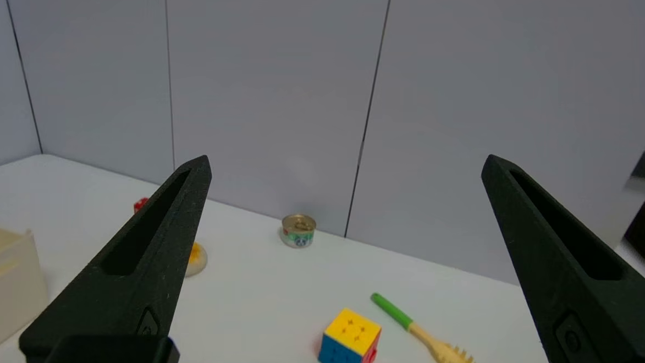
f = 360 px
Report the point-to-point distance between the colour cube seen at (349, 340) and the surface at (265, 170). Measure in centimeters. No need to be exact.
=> 38 cm
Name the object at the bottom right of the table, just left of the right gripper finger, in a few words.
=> a fork with a green handle
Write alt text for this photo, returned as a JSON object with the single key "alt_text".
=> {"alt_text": "View between two open black gripper fingers of a white table with a multicoloured puzzle cube, a green-handled fork and a small tin, in front of grey panels."}
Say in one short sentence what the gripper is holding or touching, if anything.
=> The gripper is open and isn't holding anything.
